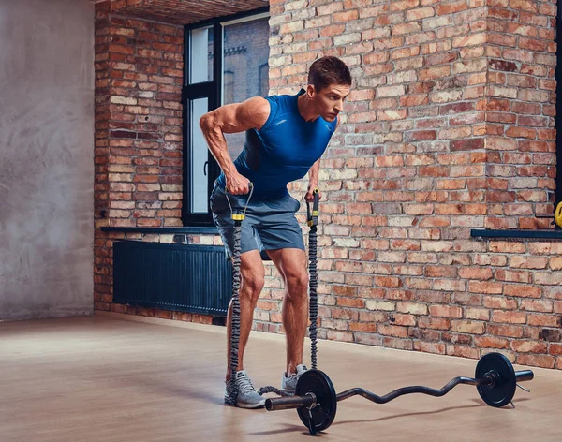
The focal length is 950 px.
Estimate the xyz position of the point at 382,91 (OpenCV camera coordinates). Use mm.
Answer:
(598, -764, 5574)

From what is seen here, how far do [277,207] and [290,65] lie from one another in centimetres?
215

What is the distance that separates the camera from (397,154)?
5.49 metres

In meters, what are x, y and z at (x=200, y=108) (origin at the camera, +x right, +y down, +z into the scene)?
(-0.67, -0.94, 7.87)

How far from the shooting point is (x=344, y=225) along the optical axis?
5781 millimetres

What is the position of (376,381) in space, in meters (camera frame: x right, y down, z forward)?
(0.46, 0.78, 4.61)

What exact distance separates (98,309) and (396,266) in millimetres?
3156

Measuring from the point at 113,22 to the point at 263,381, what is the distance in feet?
13.3

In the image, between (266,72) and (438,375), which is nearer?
(438,375)

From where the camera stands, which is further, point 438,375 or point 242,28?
point 242,28

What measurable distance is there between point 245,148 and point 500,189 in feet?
5.44

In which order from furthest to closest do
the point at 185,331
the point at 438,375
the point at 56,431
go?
the point at 185,331, the point at 438,375, the point at 56,431

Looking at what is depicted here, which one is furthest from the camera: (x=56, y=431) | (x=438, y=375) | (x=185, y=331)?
(x=185, y=331)

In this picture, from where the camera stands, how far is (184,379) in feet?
15.3

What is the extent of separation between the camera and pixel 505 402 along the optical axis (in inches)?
156

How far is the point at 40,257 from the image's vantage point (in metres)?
7.38

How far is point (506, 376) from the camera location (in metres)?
3.97

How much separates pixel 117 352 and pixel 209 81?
113 inches

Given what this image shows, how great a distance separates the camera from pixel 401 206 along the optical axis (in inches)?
215

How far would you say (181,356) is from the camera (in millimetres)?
5488

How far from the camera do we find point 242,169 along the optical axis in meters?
4.13

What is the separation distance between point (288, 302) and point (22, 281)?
3.65 m
